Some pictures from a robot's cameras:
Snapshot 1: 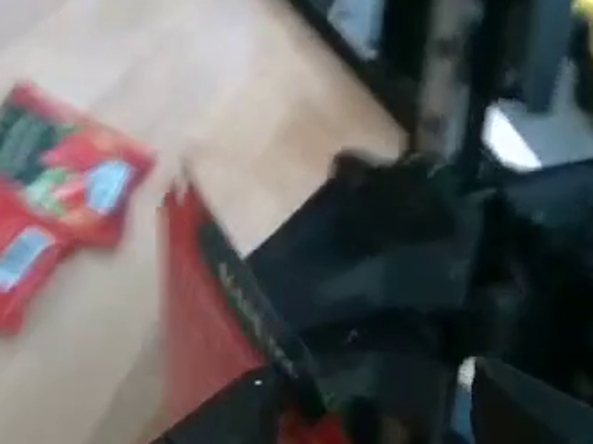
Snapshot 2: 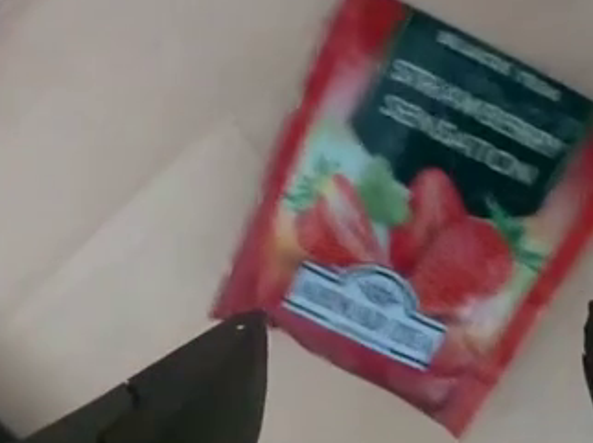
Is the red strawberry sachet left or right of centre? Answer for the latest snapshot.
right
